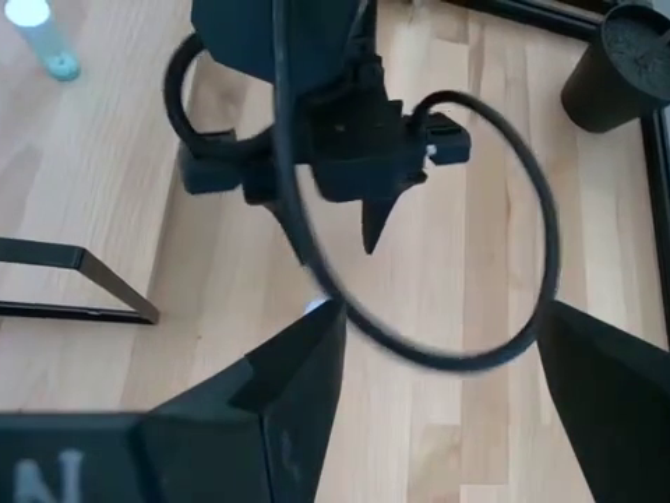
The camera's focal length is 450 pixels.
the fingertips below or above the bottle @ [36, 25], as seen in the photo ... Below
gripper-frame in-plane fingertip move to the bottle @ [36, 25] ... Left: 25.7 centimeters, up: 9.3 centimeters
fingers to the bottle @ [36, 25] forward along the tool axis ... 24.0 centimeters
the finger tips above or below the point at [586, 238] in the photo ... Below
